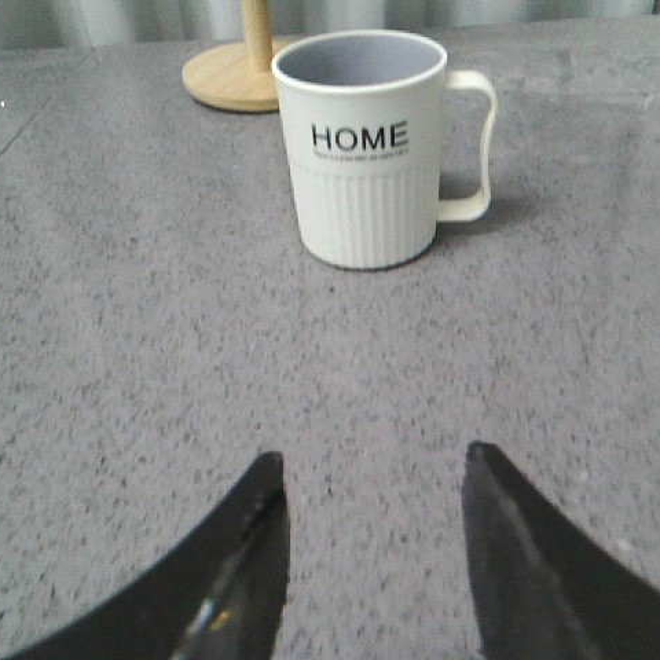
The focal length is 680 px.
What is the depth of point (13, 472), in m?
0.26
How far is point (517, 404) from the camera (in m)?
0.28
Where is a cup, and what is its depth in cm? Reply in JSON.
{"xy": [359, 90], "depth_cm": 29.0}
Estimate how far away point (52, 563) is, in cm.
22.8
